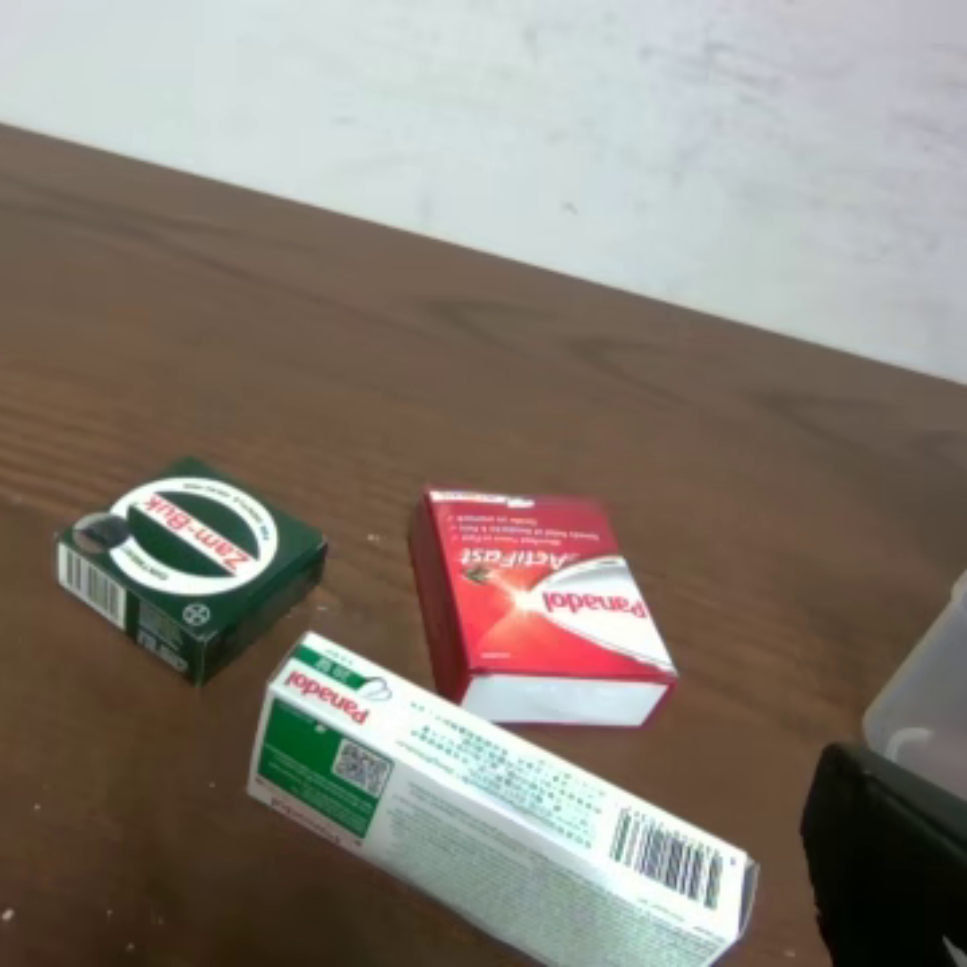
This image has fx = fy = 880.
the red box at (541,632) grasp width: 77 mm.
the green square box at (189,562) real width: 65 mm.
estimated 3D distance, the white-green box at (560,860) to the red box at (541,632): 90 mm.
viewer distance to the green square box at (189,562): 279 mm.
